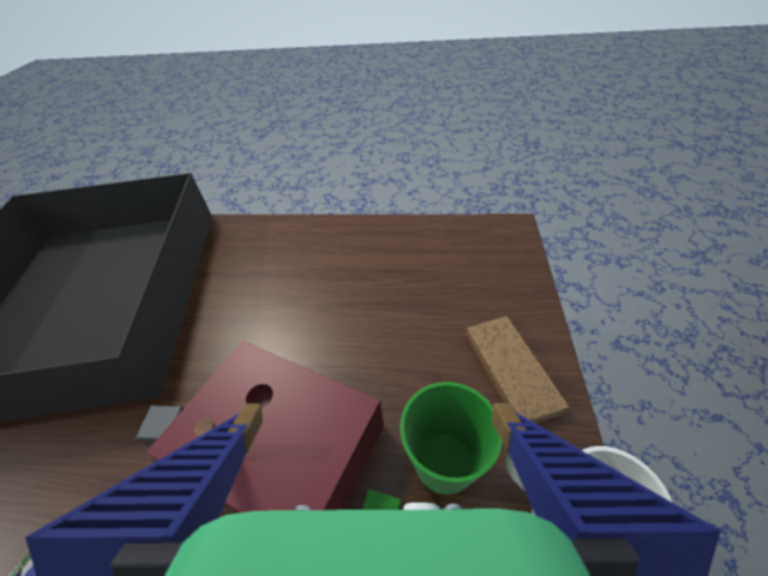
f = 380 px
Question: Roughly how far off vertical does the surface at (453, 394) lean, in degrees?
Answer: 9°

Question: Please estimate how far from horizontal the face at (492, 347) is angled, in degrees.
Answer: 0°

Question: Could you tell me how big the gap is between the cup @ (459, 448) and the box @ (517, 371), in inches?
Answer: 2.1 inches

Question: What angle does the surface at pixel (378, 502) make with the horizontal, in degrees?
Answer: 0°

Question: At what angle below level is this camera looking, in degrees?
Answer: 48°

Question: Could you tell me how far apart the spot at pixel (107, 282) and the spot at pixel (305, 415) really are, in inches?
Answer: 16.7 inches

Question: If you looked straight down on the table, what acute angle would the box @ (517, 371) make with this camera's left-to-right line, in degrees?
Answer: 73°

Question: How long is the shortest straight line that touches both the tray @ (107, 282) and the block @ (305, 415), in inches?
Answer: 3.2 inches

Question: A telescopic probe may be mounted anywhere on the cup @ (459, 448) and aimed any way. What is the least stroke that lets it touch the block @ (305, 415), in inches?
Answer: 1.3 inches

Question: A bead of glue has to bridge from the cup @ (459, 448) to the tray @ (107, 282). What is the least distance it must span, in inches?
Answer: 11.2 inches

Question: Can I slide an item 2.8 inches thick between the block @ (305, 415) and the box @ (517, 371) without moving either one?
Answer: yes

